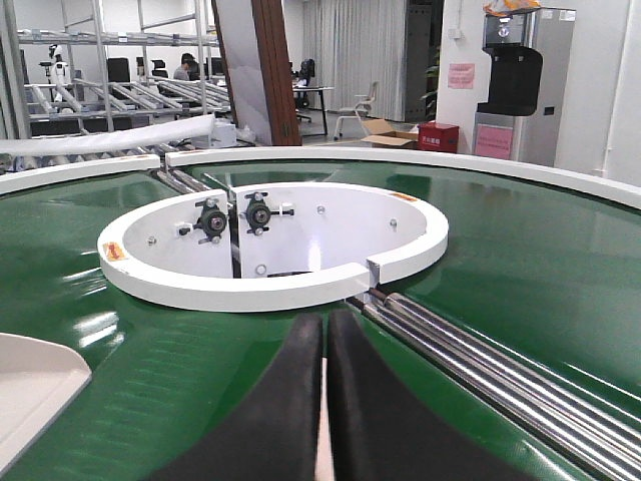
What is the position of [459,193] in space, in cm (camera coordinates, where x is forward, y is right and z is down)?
(127.1, 35.4, -7.8)

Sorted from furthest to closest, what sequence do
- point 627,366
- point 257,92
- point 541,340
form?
point 257,92, point 541,340, point 627,366

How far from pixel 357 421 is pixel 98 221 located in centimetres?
109.8

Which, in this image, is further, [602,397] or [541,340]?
[541,340]

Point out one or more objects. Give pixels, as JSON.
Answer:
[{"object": "broom", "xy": [323, 441]}]

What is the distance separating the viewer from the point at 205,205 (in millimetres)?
1112

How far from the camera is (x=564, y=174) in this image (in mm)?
1330

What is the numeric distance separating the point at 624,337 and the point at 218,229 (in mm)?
807

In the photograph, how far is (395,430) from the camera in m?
0.072

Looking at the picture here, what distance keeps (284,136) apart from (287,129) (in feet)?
0.109

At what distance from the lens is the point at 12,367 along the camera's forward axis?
0.544 m

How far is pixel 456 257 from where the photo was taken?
884 millimetres

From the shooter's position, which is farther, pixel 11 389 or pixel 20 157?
pixel 20 157

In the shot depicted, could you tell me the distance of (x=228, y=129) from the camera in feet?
7.007

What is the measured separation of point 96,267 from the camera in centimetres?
83.2

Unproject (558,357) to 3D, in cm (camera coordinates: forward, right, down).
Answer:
(58.5, 27.8, 15.6)

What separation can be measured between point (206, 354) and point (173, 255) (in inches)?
19.93

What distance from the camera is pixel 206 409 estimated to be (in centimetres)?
49.6
